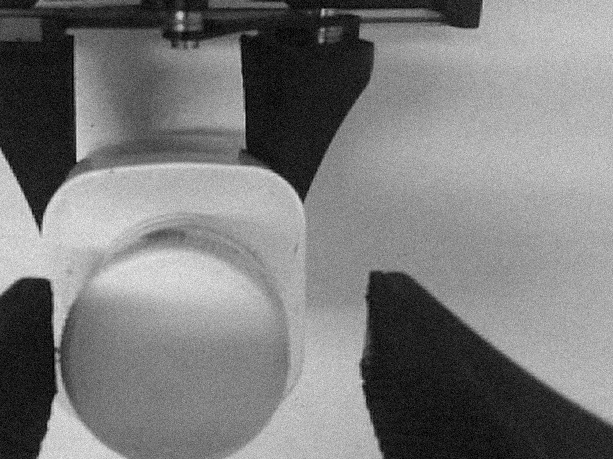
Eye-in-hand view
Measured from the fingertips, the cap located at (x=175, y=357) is 0.01 m away.
